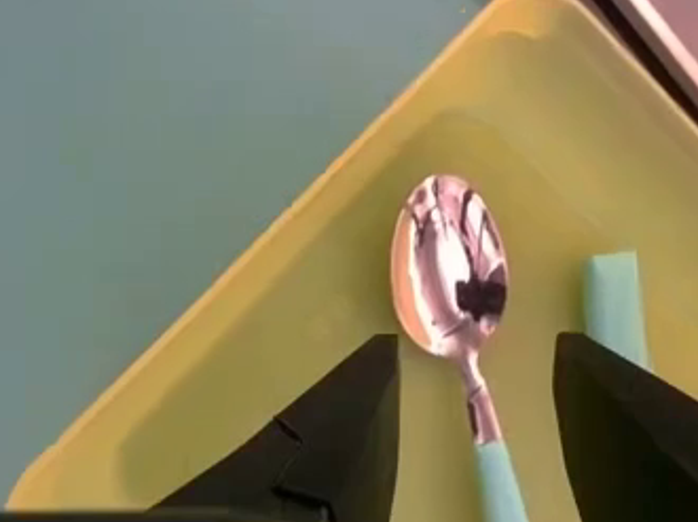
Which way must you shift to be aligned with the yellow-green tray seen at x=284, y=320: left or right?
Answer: Looks like left.
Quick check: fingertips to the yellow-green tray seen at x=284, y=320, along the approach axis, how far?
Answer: Around 94 mm to go.
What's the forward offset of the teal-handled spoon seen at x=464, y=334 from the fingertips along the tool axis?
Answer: Still 83 mm.
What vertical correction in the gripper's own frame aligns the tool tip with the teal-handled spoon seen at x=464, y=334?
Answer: Move 34 mm down.
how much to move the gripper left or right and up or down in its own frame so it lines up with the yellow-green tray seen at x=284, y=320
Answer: It's 54 mm left and 35 mm down in the gripper's frame.
